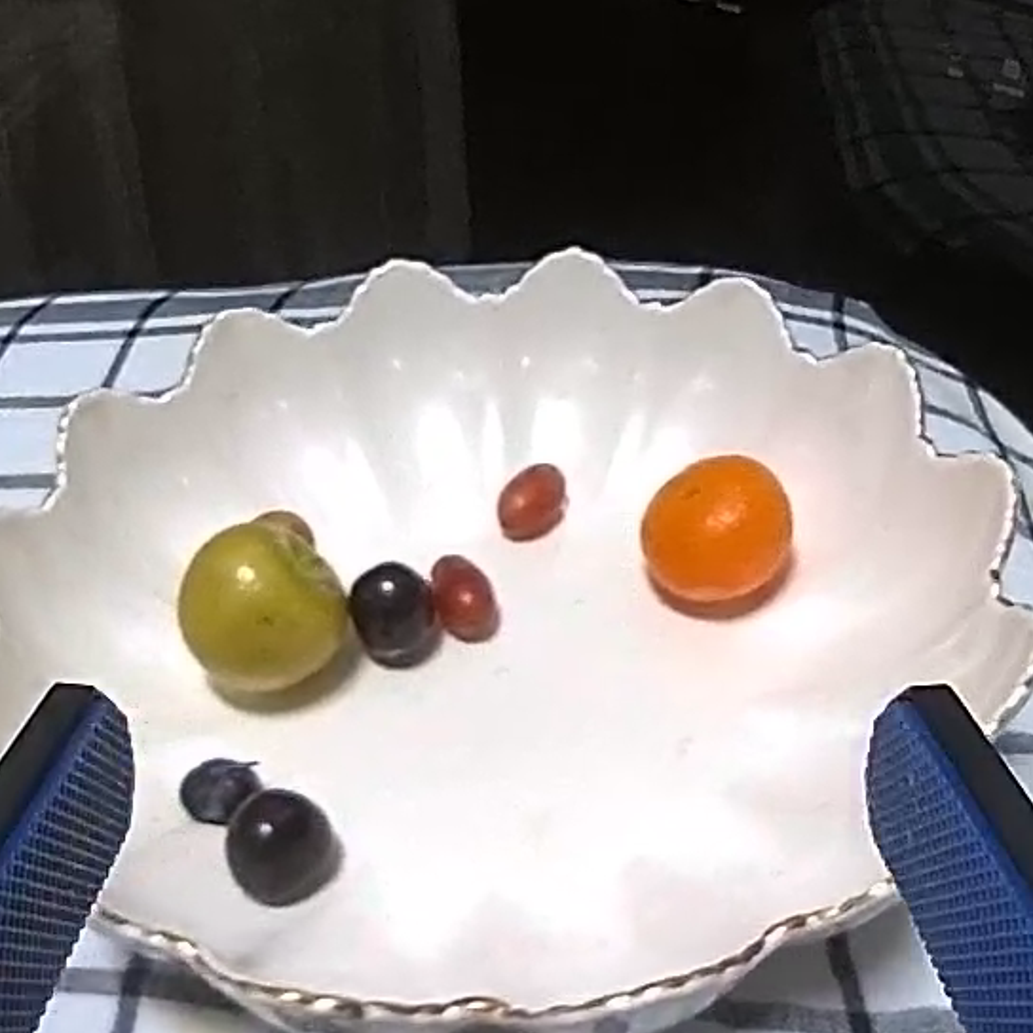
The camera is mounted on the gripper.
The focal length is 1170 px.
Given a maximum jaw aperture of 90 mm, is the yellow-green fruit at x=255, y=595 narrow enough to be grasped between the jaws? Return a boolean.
true

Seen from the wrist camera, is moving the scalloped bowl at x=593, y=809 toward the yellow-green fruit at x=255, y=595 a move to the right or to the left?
left

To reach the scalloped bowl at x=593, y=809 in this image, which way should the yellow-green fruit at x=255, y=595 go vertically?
down

